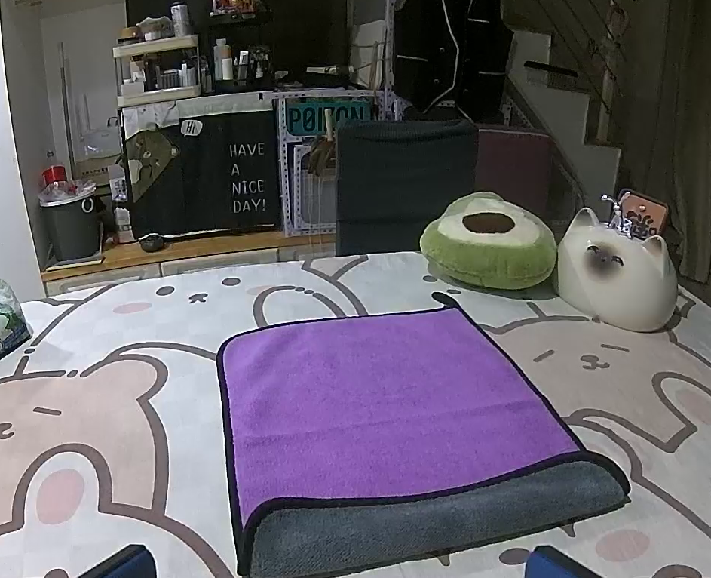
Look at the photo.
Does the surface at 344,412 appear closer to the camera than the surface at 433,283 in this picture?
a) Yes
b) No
a)
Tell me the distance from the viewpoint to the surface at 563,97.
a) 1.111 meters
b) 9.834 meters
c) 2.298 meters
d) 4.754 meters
c)
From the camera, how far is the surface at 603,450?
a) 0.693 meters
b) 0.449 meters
b)
